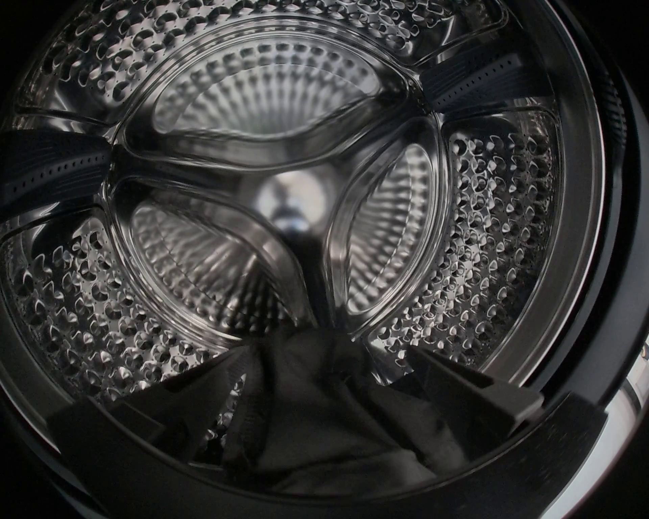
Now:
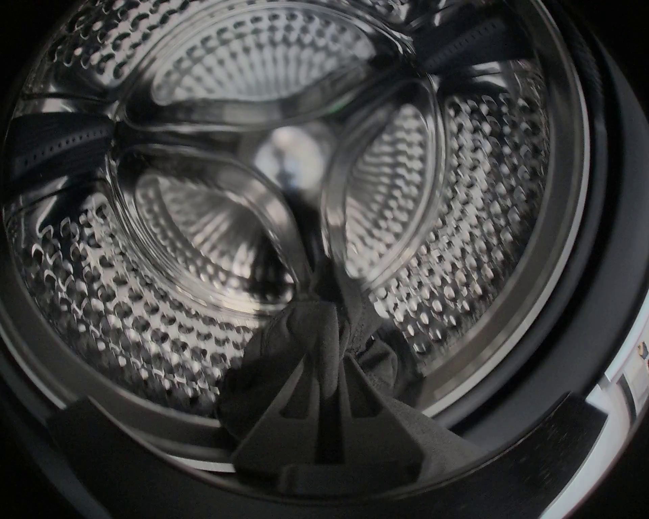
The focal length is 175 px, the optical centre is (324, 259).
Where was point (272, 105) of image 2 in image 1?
[277, 144]
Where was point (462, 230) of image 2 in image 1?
[465, 268]
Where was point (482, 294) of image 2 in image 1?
[484, 332]
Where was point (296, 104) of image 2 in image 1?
[302, 144]
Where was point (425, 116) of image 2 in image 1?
[429, 154]
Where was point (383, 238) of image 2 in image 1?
[384, 273]
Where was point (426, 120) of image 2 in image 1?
[431, 157]
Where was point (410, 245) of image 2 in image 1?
[411, 282]
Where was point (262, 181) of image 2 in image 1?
[263, 224]
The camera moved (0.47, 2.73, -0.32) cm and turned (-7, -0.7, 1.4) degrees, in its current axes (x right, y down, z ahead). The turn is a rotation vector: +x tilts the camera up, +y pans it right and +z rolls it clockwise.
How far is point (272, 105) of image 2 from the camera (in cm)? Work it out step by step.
Same point in image 1: (277, 144)
Lens distortion: too large to triangulate
Depth ≈ 14.4 cm
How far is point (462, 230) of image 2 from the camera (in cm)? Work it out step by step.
Same point in image 1: (465, 268)
Lens distortion: too large to triangulate
Depth ≈ 22.6 cm
